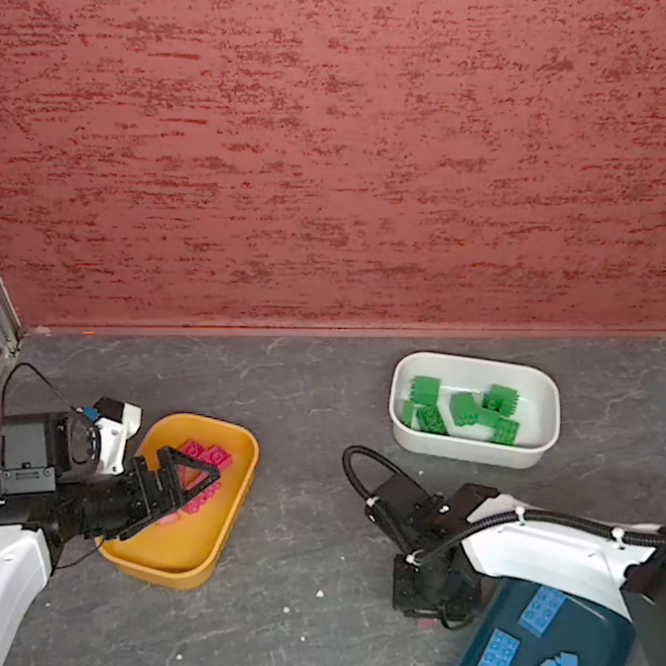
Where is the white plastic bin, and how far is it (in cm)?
(538, 414), 113.2 cm
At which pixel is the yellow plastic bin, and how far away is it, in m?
(200, 540), 1.002 m
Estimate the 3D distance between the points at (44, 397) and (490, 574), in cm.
79.2
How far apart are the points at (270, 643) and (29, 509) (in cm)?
39.7
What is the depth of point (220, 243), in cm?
113.7
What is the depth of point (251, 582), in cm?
95.0
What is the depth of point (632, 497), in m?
1.05
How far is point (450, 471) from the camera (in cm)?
107.0
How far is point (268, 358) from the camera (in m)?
1.22
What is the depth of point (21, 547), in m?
0.57
